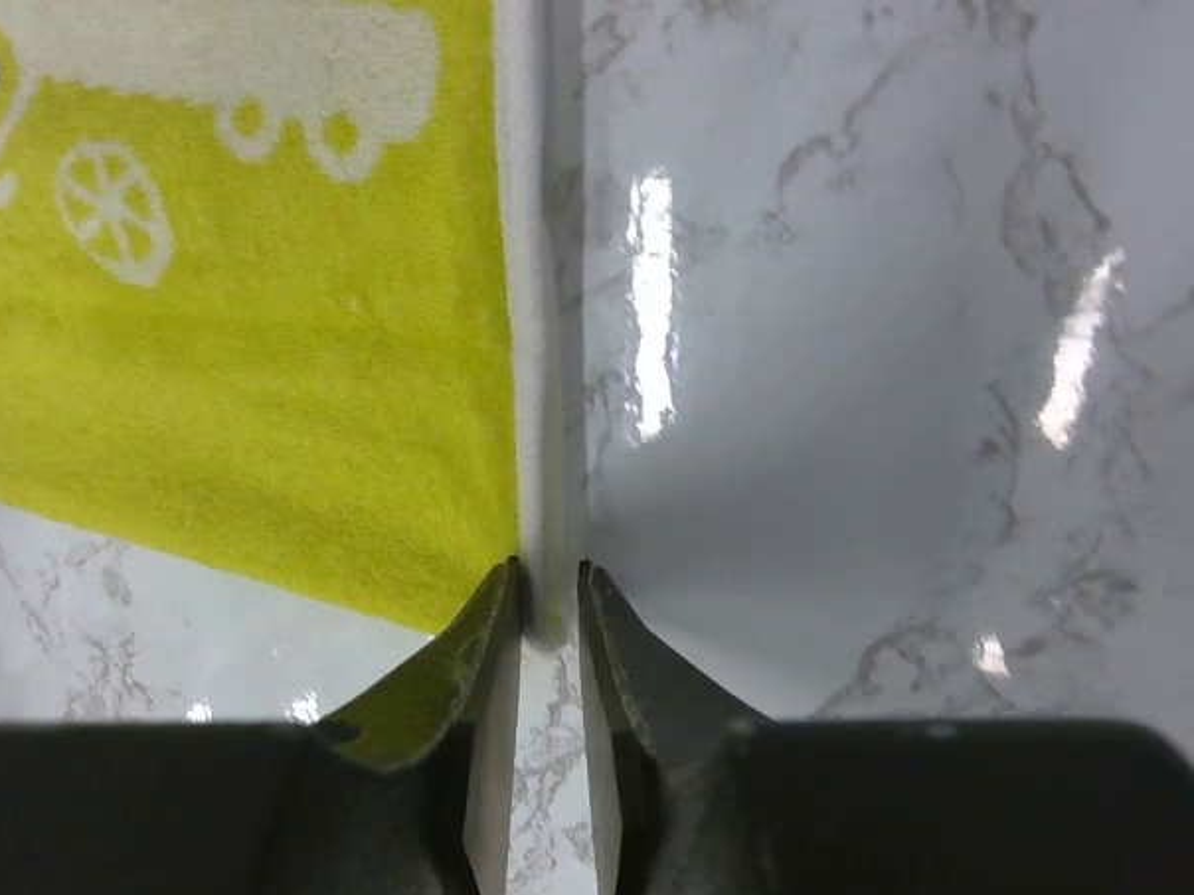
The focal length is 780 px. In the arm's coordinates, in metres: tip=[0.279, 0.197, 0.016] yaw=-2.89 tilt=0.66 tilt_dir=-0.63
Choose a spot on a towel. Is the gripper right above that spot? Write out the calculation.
Towel: pixel (220, 340)
Where the gripper would land: (548, 583)
Error right in the picture ~ -0.076 m
Error up in the picture ~ 0.042 m
Picture right, in the arm's axes = (cos(yaw), sin(yaw)) = (cos(-2.89), sin(-2.89)) = (-0.969, -0.249)
Picture up, in the arm's axes = (-sin(yaw), cos(yaw)) = (0.249, -0.969)
Move = error right * picture right + error up * picture up = -0.076 * (-0.969, -0.249) + 0.042 * (0.249, -0.969) = (0.084, -0.022) m
Target = tip + move = (0.279, 0.197) + (0.084, -0.022) = (0.363, 0.175) m
Distance to move = sqrt(0.084**2 + (-0.022)**2) = 0.087 m
Lined up (within 0.02 m)? 0.087 >= 0.02, so no
